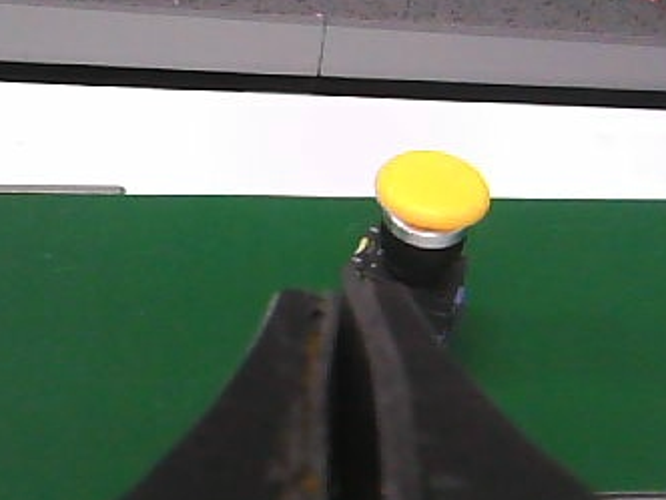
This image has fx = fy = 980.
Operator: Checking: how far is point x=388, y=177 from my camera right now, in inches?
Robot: 12.7 inches
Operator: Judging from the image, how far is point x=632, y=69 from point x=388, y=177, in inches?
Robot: 14.3 inches
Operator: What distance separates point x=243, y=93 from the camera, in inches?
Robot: 23.7 inches
